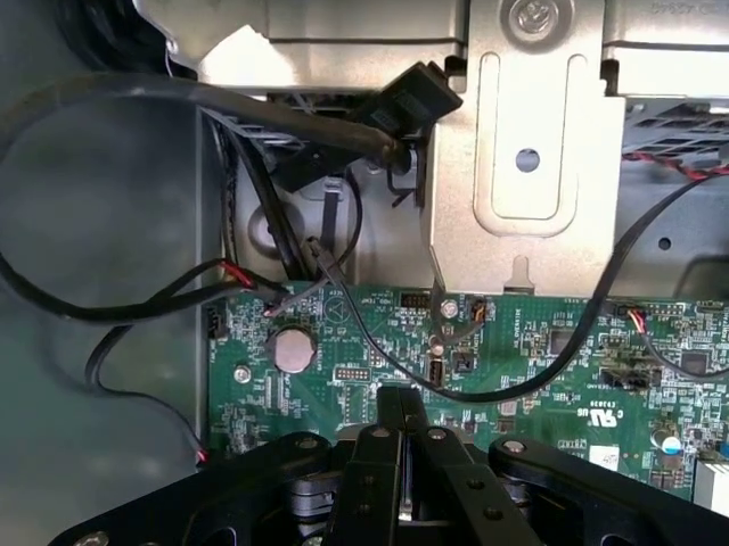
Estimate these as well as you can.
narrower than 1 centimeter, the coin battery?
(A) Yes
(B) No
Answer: B
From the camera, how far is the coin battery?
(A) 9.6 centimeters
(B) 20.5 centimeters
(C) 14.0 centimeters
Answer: B
